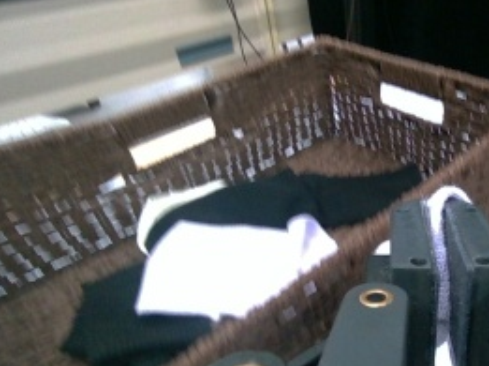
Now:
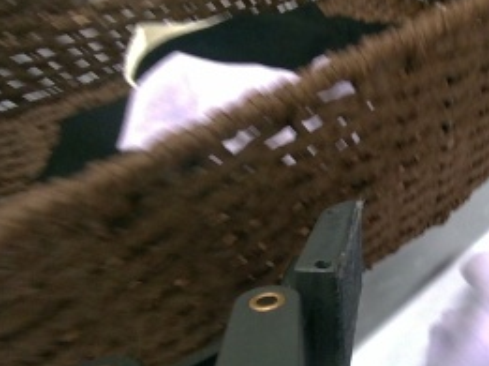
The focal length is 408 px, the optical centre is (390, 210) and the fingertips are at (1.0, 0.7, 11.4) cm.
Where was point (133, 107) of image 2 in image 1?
[147, 273]
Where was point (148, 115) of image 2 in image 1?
[160, 277]
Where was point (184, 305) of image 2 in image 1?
out of view
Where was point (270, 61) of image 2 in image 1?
[256, 220]
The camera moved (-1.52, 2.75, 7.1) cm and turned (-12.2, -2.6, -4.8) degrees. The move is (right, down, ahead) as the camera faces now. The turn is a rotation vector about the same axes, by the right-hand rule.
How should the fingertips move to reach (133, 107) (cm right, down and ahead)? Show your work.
Match in image 1: (147, 273)
Lens distortion: small
With the camera's turn undone = (147, 273) rotated by (12.2, 2.6, 4.8) degrees = (172, 166)
Parallax in y = 166 - 107 = 59 px
Pixels from centre = 166 - 210 = -44 px
Depth = (focal length * move down - pixels from centre * move ahead) / parallax = (408 * 2.75 - (-44) * 7.1) / 59 = (1122 - (-312.4)) / 59 = 1434.4 / 59 = 24.3 cm
Right of the camera: about -15.5 cm
Down from the camera: about -6.1 cm
From the fingertips = (right, down, depth) - fingertips = (-15.5, -6.1, 24.3) - (1.0, 0.7, 11.4) = (-16.5, -6.8, 12.9) cm
Is that point where the fingertips would close? no
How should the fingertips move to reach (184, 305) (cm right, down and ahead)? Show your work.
Match in image 1: out of view, so can't triangulate
Depth: about 12.7 cm
Right of the camera = (x - centre x) * depth / focal length = (184 - 390) * 12.7 / 408 = -6.4 cm
Down from the camera = (y - centre y) * depth / focal length = (305 - 210) * 12.7 / 408 = 3.0 cm
From the fingertips = (right, down, depth) - fingertips = (-6.4, 3.0, 12.7) - (1.0, 0.7, 11.4) = (-7.4, 2.3, 1.3) cm
Is that point where the fingertips would close? no
